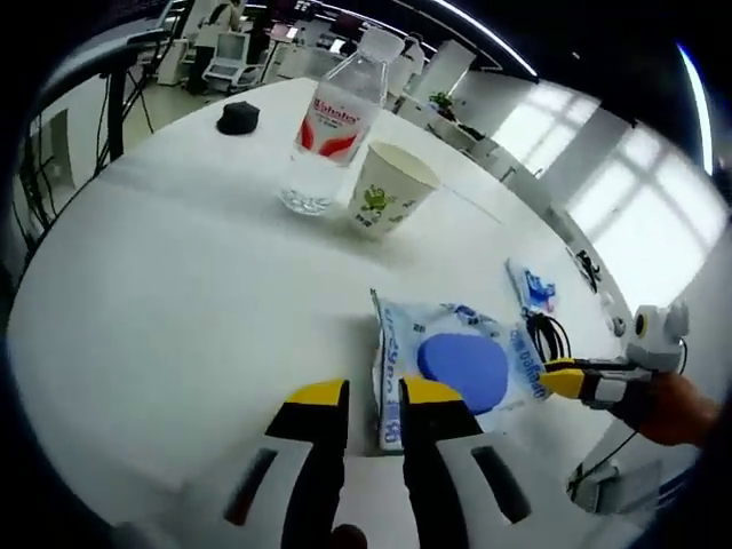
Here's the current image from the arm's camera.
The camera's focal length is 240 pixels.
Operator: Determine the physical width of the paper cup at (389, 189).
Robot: 5.9 centimeters wide.
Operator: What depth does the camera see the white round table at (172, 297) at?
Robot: About 11.6 centimeters.
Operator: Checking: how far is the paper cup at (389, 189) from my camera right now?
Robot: The camera is 19.5 centimeters from the paper cup at (389, 189).
